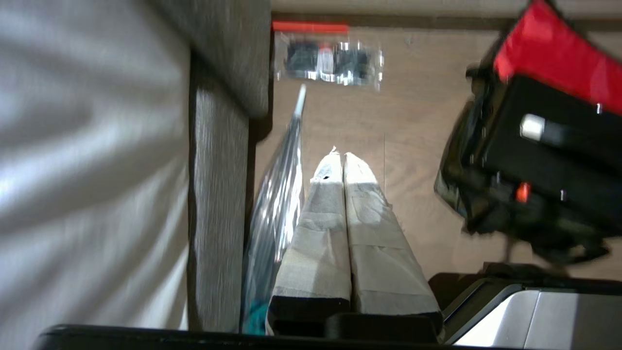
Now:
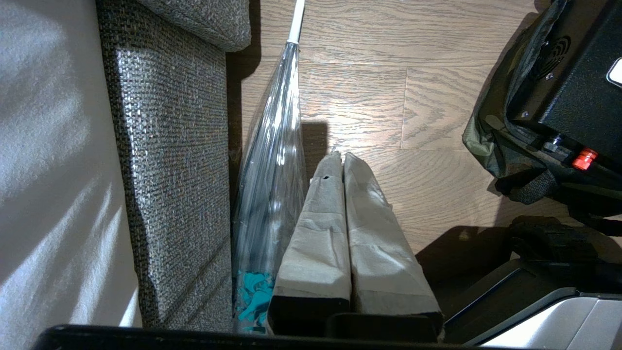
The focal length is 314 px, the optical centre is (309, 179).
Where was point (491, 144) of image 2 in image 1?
[456, 189]
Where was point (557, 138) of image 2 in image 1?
[498, 174]
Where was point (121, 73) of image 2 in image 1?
[196, 105]
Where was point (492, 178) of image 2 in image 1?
[463, 220]
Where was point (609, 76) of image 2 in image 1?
[522, 128]
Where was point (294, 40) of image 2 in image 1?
[299, 113]
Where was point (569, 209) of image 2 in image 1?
[533, 247]
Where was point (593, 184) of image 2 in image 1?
[537, 214]
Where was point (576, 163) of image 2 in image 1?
[518, 195]
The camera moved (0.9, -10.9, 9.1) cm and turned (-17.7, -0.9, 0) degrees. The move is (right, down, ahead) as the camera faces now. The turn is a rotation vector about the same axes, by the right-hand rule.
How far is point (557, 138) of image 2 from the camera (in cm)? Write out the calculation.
Same point in image 1: (498, 174)
Lens distortion: small
Without the rotation = (498, 174) rotated by (17.7, 0.9, 0) degrees = (516, 73)
Parallax in y = 73 − 138 = -65 px
Pixels from centre = 73 − 179 = -106 px
Depth = (focal length × move down − pixels from centre × move ahead) / parallax = (314 × (-10.9) − (-106) × 9.1) / (-65) = (-3422.6 − (-964.6)) / (-65) = -2458 / (-65) = 37.8 cm
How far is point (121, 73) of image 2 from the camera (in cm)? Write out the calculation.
Same point in image 1: (196, 105)
Lens distortion: small
Without the rotation = (196, 105) rotated by (17.7, 0.9, 0) degrees = (187, -9)
Parallax in y = -9 − 73 = -82 px
Pixels from centre = -9 − 179 = -188 px
Depth = (focal length × move down − pixels from centre × move ahead) / parallax = (314 × (-10.9) − (-188) × 9.1) / (-82) = (-3422.6 − (-1710.8)) / (-82) = -1711.8 / (-82) = 20.9 cm
